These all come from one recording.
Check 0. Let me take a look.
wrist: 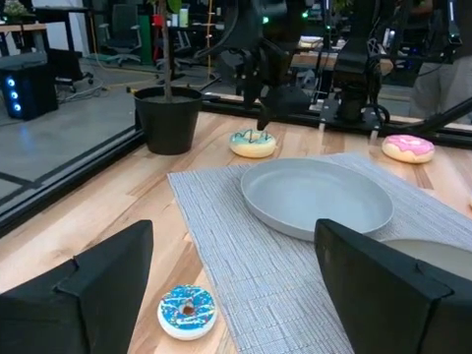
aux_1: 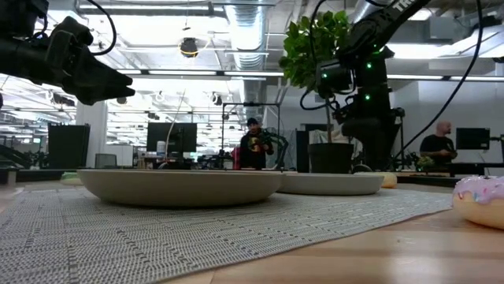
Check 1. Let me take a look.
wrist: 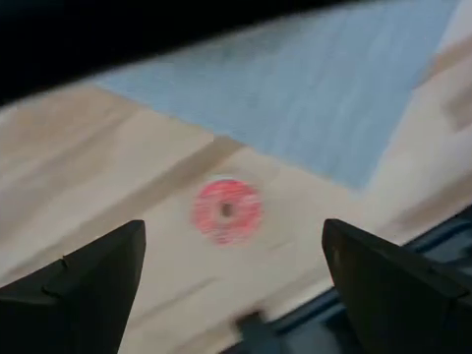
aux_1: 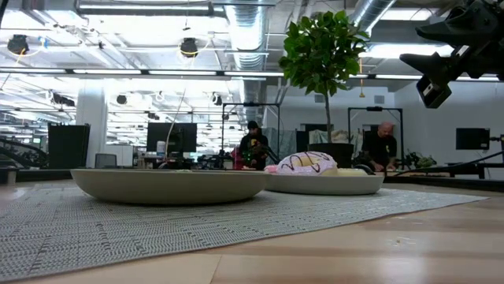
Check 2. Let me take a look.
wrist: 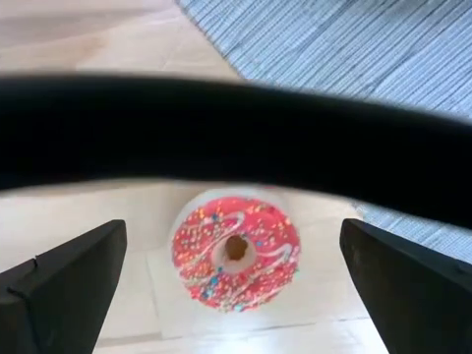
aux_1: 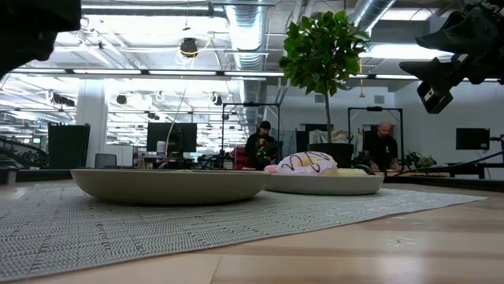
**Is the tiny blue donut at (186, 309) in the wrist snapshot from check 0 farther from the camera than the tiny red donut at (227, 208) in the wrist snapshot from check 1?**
Yes.

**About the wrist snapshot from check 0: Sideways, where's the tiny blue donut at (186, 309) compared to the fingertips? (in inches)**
1.1 to the left

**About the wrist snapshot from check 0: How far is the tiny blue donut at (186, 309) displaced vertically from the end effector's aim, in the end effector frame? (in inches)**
5.3 down

